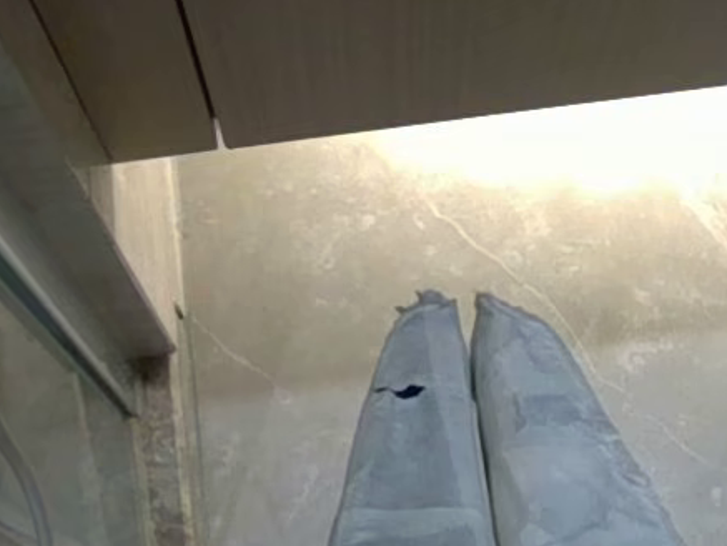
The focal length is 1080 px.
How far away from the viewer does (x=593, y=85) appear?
0.543 metres

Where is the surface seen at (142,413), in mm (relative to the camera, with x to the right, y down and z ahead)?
(-139, 89, 648)

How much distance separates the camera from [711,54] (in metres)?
0.533

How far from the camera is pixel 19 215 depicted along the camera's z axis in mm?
457

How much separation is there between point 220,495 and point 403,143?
28.7cm

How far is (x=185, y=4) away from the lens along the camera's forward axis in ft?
1.452

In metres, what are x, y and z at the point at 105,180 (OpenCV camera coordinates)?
(-0.125, -0.043, 0.515)

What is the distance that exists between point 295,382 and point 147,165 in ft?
0.563

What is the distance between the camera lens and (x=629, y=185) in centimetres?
76.3

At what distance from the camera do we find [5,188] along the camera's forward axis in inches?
17.50

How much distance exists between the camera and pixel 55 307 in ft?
1.644

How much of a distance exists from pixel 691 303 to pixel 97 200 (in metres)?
0.420

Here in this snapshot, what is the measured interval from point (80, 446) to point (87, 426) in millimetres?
28

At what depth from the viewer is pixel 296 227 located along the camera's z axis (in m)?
0.755

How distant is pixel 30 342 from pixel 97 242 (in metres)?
0.067

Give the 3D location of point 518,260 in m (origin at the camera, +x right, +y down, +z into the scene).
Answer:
(0.106, -0.006, 0.742)

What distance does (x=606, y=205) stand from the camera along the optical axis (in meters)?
0.757

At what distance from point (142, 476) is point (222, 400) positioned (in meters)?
0.087
